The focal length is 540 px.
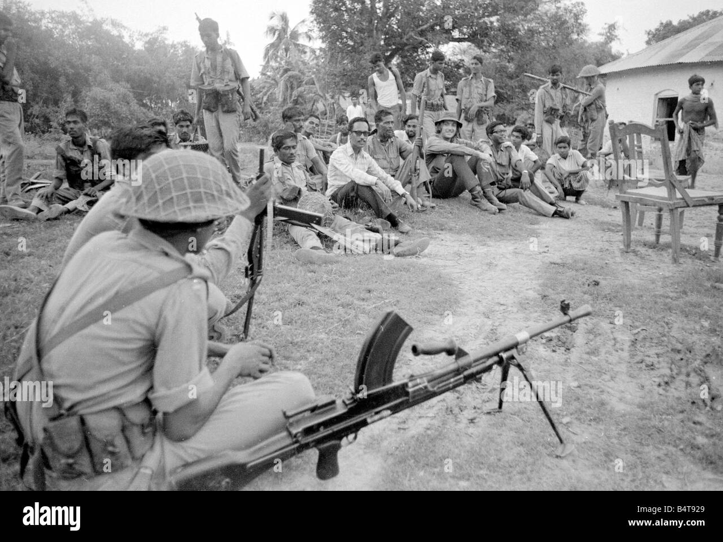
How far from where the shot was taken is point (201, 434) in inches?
84.4

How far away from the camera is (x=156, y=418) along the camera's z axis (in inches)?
82.3

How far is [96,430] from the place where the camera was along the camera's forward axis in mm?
1881

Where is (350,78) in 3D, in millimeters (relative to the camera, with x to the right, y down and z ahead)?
(-450, -8258, 23236)

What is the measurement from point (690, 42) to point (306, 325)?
1966cm

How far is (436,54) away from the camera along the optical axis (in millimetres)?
10236

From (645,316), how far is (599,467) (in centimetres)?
221

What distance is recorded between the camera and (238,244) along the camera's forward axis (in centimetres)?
296

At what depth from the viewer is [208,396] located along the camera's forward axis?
6.43 ft

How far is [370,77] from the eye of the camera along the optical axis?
11398 mm

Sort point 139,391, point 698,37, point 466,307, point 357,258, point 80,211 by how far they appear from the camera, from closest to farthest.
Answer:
1. point 139,391
2. point 466,307
3. point 357,258
4. point 80,211
5. point 698,37

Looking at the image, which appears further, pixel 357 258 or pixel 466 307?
pixel 357 258

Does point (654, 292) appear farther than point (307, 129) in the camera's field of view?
No

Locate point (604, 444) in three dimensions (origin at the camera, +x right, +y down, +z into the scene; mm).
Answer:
(1354, 967, 3010)

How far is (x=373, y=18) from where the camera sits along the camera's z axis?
2295 cm

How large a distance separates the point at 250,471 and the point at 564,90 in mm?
12222

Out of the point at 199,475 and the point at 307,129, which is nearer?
the point at 199,475

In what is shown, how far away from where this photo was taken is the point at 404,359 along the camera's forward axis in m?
3.83

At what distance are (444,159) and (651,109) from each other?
1486 cm

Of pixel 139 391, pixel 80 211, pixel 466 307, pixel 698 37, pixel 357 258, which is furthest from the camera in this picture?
pixel 698 37

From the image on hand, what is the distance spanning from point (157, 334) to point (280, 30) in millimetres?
36338

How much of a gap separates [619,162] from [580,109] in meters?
6.46

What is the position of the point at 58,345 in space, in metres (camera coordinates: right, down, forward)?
(-1.01, 0.25, 1.80)
